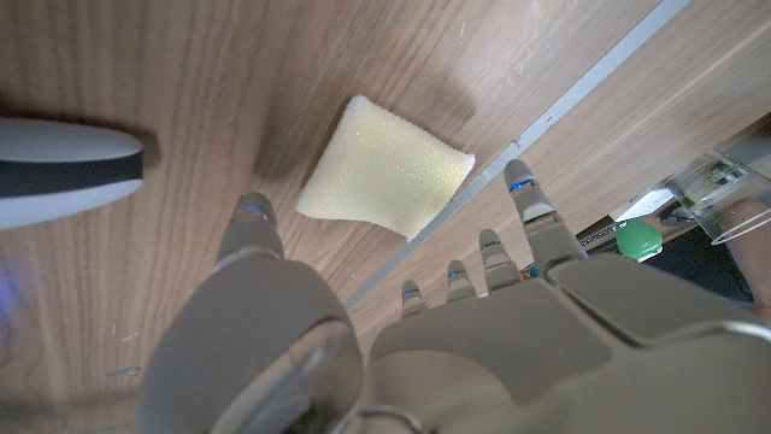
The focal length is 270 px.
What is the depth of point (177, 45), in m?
0.106
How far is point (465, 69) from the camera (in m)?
0.148
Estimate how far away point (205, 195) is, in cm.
16.2
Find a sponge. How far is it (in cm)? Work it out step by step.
Pixel: (389, 174)
Endpoints: (364, 221), (415, 125)
Size in pixels = sqrt((415 - 364)**2 + (221 - 125)**2) = 109 px
True size ~ 6.6 cm
Depth = focal length * true size / size in pixels = 270 * 6.6 / 109 = 16.3 cm
